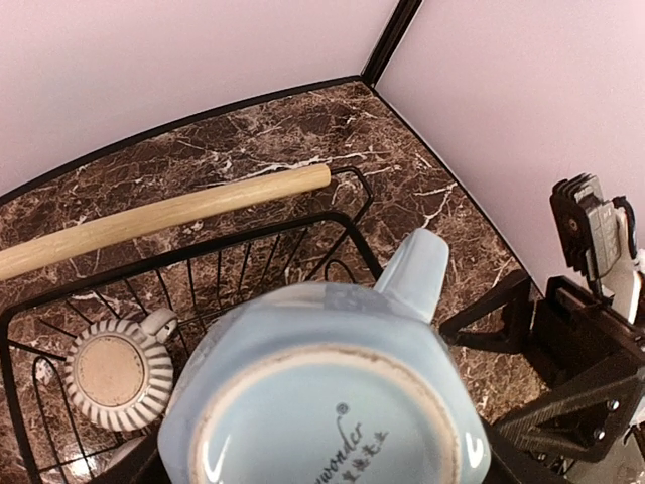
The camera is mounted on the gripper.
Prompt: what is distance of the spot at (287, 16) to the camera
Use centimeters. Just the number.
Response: 45.6

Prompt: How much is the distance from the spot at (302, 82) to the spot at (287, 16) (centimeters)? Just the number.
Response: 17.2

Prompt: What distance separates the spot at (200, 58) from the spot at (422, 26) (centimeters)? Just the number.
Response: 44.4

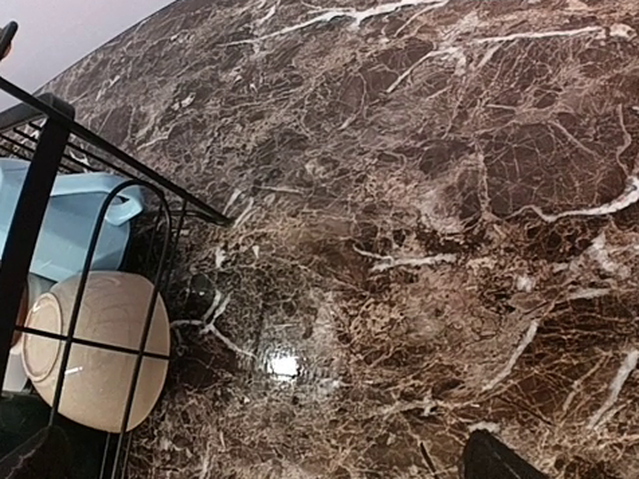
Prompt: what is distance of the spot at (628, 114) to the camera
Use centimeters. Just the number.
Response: 20.8

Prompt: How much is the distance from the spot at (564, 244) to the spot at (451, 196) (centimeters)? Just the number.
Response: 6.8

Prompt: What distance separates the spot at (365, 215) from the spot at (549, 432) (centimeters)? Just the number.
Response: 15.6

